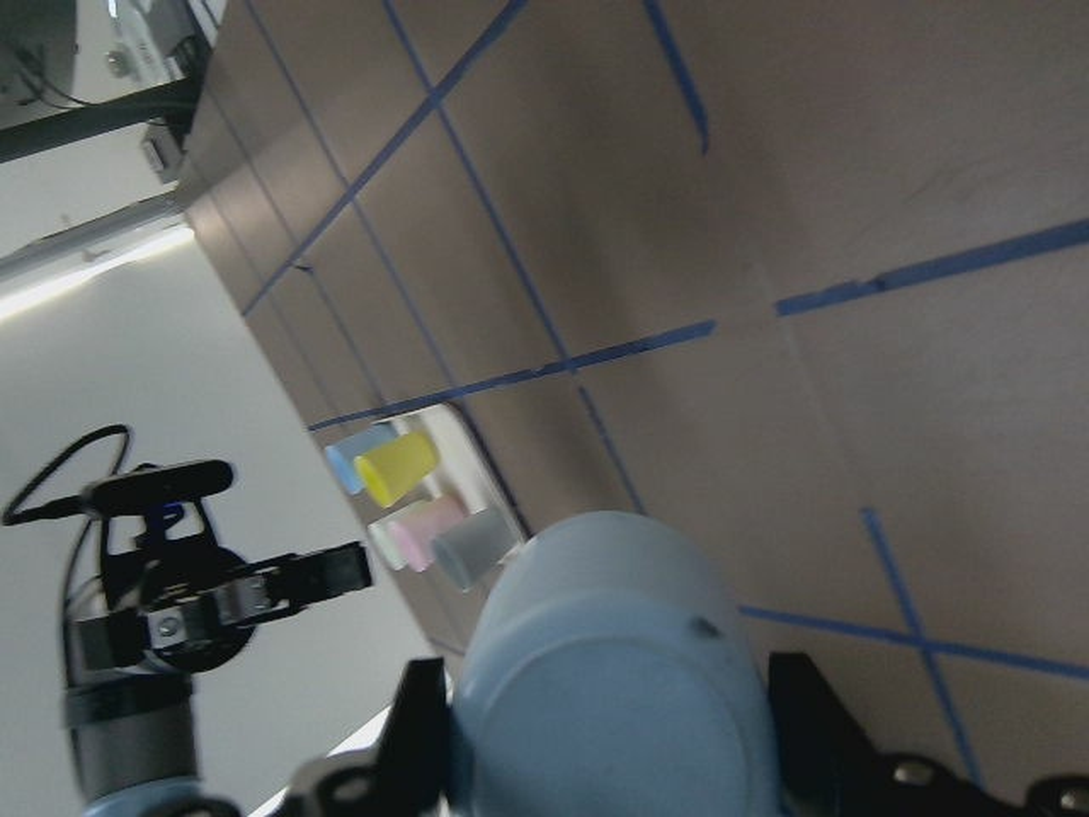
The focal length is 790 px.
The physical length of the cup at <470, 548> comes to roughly 94mm.
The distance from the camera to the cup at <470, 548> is 900mm.
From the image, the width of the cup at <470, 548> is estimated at 63mm.
